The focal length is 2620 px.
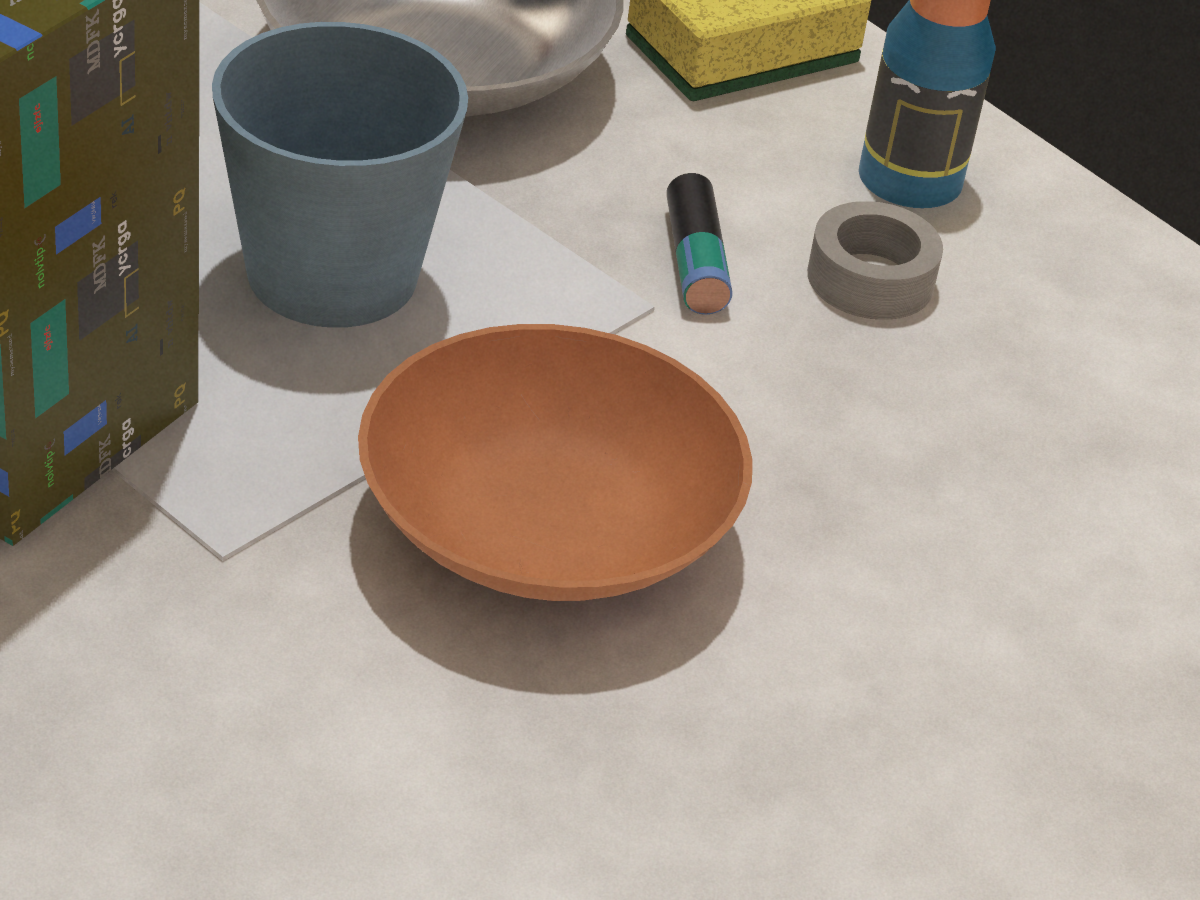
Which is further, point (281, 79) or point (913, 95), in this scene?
point (913, 95)

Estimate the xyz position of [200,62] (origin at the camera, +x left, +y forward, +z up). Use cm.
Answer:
(16.1, 105.7, 15.7)

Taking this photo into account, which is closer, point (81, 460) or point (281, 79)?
point (81, 460)

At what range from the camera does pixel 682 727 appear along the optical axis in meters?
0.814

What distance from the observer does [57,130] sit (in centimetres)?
76.1

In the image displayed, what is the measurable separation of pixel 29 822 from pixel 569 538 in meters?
0.203

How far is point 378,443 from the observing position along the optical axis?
856 millimetres

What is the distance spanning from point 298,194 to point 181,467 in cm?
10.1

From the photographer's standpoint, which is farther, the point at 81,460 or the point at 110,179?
the point at 81,460

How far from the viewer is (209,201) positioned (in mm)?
988

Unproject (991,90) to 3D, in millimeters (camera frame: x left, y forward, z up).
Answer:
(-375, 2507, 344)

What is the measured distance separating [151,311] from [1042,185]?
1.281 feet

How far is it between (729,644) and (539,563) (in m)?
0.067

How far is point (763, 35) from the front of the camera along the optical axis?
1071mm

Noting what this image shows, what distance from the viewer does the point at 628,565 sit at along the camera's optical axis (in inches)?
33.71

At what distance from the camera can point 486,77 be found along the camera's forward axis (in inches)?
41.85

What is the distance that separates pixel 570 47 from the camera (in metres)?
1.069
